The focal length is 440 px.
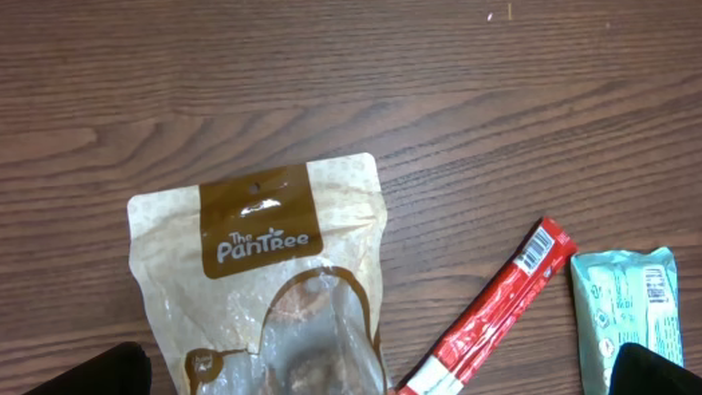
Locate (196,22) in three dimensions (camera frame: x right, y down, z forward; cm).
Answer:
(-10.2, -11.6, 29.7)

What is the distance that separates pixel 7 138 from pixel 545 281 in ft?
1.17

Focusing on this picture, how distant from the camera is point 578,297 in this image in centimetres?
28.9

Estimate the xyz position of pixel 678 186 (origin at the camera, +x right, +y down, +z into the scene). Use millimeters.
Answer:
(251, -8, 318)

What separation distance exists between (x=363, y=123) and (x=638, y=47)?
226 mm

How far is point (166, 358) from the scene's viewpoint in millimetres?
263

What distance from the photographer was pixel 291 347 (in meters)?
0.26

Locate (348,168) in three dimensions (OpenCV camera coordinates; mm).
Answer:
(-1, -19, 290)

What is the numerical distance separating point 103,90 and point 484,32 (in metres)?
0.26

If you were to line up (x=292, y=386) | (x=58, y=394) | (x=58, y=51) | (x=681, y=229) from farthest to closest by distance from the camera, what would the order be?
(x=681, y=229) → (x=58, y=51) → (x=292, y=386) → (x=58, y=394)

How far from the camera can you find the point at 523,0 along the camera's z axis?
32.3 cm

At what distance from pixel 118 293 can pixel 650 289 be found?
350 millimetres

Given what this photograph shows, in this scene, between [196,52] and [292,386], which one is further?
[196,52]

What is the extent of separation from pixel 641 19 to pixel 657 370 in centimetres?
35.2

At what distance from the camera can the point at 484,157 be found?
1.001 feet

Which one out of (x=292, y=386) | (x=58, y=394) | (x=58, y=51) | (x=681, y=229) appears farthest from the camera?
(x=681, y=229)

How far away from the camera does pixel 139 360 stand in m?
0.09

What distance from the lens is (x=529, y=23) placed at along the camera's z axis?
1.053 feet

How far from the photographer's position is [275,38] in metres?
0.30

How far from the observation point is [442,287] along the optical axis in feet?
0.96

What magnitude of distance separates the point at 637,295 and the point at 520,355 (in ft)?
0.29

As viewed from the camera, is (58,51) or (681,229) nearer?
(58,51)

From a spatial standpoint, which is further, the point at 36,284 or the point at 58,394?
the point at 36,284
